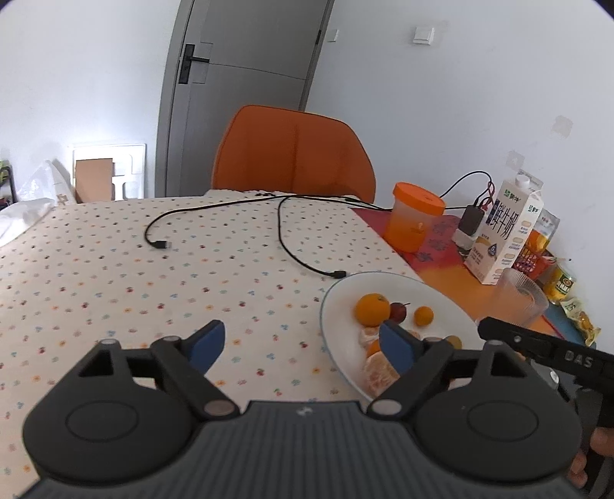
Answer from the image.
(1) How far off is point (249, 183) from whoever took this picture? Measure in cm.
Solution: 68.2 cm
(2) How far off is point (106, 78) from whoever took this picture? Measure in cm.
Solution: 101.6 cm
(3) How far off is point (306, 356) from whoever took this picture? Measure in cm.
Solution: 26.3 cm
(4) How far off is point (424, 292) from whoever took this picture? Measure in cm.
Solution: 34.0 cm
(5) How far off is point (313, 19) from whoever took this picture? Measure in cm.
Solution: 128.6 cm
(6) How far off is point (183, 56) from whoever took this picture? Measure in cm.
Solution: 114.2 cm
(7) Depth reading at point (448, 273)? Measure in cm.
Solution: 48.2 cm
